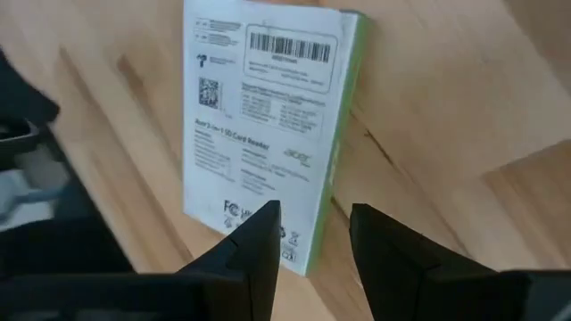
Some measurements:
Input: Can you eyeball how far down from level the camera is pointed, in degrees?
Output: 54 deg
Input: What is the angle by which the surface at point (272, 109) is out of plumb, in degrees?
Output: 89 deg
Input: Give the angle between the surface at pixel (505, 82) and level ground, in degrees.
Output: 0 deg
